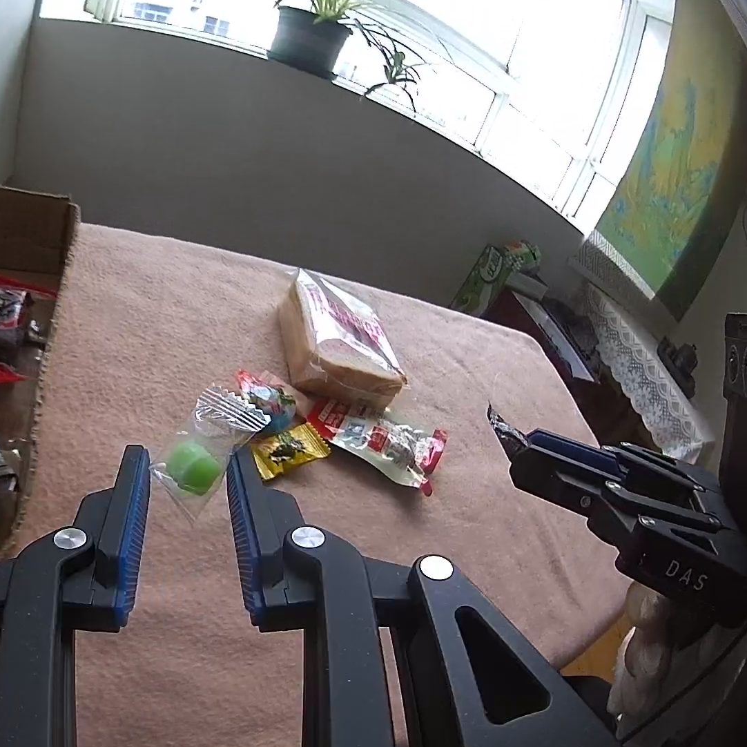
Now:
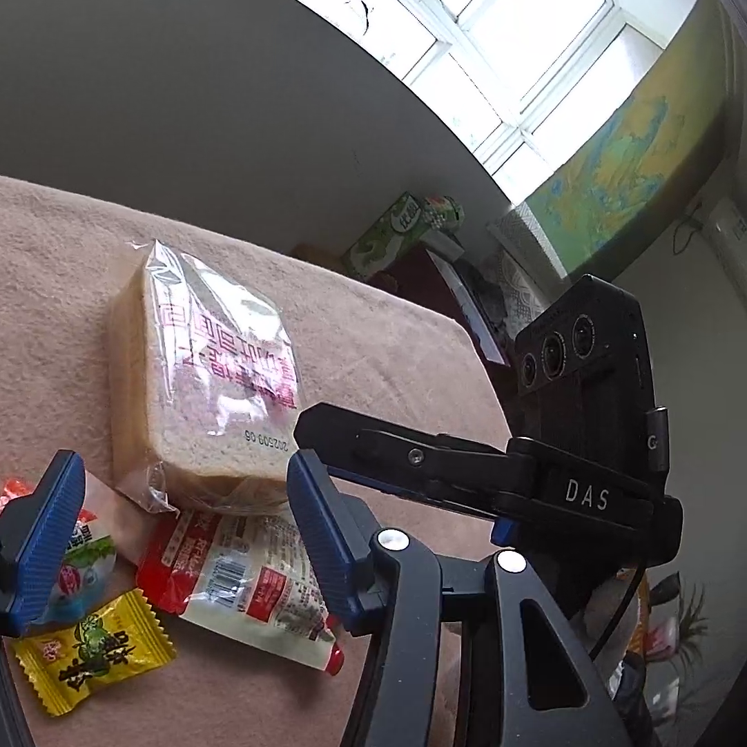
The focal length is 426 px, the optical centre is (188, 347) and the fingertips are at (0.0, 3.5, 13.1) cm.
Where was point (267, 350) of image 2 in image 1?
[366, 320]
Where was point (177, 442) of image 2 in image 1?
[324, 350]
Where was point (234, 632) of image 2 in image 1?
[362, 454]
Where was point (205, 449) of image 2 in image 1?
[338, 355]
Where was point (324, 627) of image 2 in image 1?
[416, 464]
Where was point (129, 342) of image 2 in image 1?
[292, 315]
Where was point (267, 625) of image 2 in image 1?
[381, 455]
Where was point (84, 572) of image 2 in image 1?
[281, 406]
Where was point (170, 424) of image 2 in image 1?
[320, 342]
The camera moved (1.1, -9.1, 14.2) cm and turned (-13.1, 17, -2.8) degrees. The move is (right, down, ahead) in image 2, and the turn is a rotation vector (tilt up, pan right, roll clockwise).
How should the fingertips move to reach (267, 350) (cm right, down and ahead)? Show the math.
Match in image 1: (366, 320)
Lens distortion: small
Without the rotation = (366, 320) rotated by (13.1, -17, 2.8) degrees = (237, 230)
Shift in y = 230 - 350 = -120 px
Pixels from centre = 230 - 347 = -117 px
Depth = (focal length * move down - pixels from centre * move ahead) / shift = (426 * (-9.1) - (-117) * 14.2) / (-120) = (-3876.6 - (-1661.4)) / (-120) = -2215.2 / (-120) = 18.5 cm
Right of the camera = (x - centre x) * depth / focal length = (267 - 188) * 18.5 / 426 = 3.4 cm
Down from the camera = (y - centre y) * depth / focal length = (350 - 347) * 18.5 / 426 = 0.1 cm
From the fingertips = (right, down, depth) - fingertips = (3.4, 0.1, 18.5) - (0.0, 3.5, 13.1) = (3.4, -3.4, 5.4) cm
Would closing now pinch that exact spot? no
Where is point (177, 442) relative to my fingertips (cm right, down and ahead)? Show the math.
Match in image 1: (324, 350)
Lens distortion: small
Without the rotation = (324, 350) rotated by (13.1, -17, 2.8) degrees = (196, 256)
Shift in y = 256 - 442 = -186 px
Pixels from centre = 256 - 347 = -91 px
Depth = (focal length * move down - pixels from centre * move ahead) / shift = (426 * (-9.1) - (-91) * 14.2) / (-186) = (-3876.6 - (-1292.2)) / (-186) = -2584.4 / (-186) = 13.9 cm
Right of the camera = (x - centre x) * depth / focal length = (177 - 188) * 13.9 / 426 = -0.4 cm
Down from the camera = (y - centre y) * depth / focal length = (442 - 347) * 13.9 / 426 = 3.1 cm
From the fingertips = (right, down, depth) - fingertips = (-0.4, 3.1, 13.9) - (0.0, 3.5, 13.1) = (-0.4, -0.4, 0.8) cm
Would closing now pinch that exact spot? maybe
